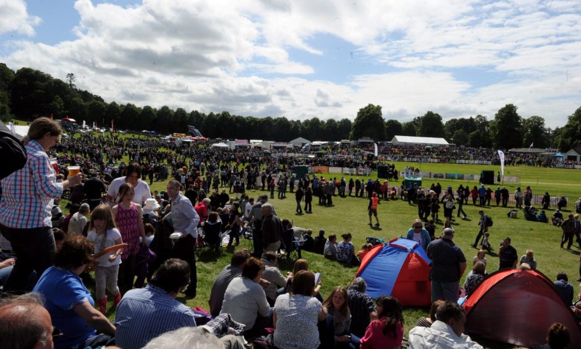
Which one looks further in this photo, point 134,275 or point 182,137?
point 182,137

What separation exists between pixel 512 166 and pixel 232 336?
230 ft

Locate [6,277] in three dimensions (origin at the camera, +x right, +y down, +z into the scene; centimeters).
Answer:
(-329, 119, 433)

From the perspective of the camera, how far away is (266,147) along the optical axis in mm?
70625

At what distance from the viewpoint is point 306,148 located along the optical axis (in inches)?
2867

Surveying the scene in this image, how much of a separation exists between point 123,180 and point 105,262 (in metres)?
1.54

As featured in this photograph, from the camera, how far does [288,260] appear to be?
10258 mm

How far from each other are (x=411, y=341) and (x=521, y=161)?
74261mm

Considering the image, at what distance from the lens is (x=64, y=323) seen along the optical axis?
3.09 m

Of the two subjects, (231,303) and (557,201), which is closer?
(231,303)

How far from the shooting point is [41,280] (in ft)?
10.3

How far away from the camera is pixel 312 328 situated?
12.9 ft

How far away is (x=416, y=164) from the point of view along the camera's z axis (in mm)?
55562

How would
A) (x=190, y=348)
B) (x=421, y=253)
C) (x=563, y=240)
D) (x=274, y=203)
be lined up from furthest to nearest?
(x=274, y=203)
(x=563, y=240)
(x=421, y=253)
(x=190, y=348)

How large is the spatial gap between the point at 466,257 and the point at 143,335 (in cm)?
1224

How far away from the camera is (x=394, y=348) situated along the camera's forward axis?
435 cm

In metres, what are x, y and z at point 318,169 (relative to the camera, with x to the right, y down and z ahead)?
(3.00, -0.56, 39.91)

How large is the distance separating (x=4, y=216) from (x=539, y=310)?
778 centimetres

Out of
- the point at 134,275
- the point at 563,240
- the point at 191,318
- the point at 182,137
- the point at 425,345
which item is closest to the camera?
the point at 191,318

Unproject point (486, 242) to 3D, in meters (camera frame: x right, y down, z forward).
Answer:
(7.22, 2.51, 13.76)

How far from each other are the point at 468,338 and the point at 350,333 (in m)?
1.48

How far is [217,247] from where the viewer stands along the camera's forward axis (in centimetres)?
1044

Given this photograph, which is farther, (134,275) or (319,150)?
(319,150)
